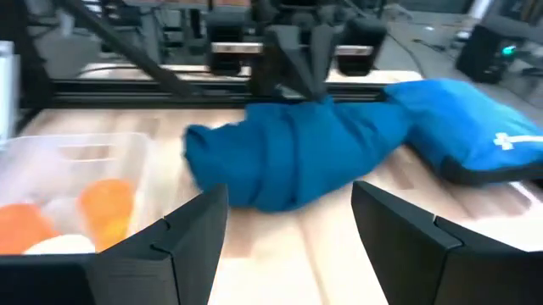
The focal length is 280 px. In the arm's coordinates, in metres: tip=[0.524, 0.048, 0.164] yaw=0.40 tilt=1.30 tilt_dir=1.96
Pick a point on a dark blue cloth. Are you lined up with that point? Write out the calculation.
Dark blue cloth: pixel (293, 161)
Going straight down, the gripper lands: below the picture
Gap right in the picture ≈ 0.015 m
Gap up in the picture ≈ 0.148 m
Picture right, in the arm's axes = (cos(yaw), sin(yaw)) = (cos(0.40), sin(0.40)) = (0.921, 0.389)
Picture up, in the arm's axes = (-sin(yaw), cos(yaw)) = (-0.389, 0.921)
Move = gap right × picture right + gap up × picture up = 0.015 × (0.921, 0.389) + 0.148 × (-0.389, 0.921) = (-0.044, 0.142) m
New position = tip + move = (0.524, 0.048) + (-0.044, 0.142) = (0.480, 0.190) m
Length of the move = √((-0.044)² + 0.142²) = 0.149 m
Lined up (within 0.02 m)? 0.149 ≥ 0.02, so no
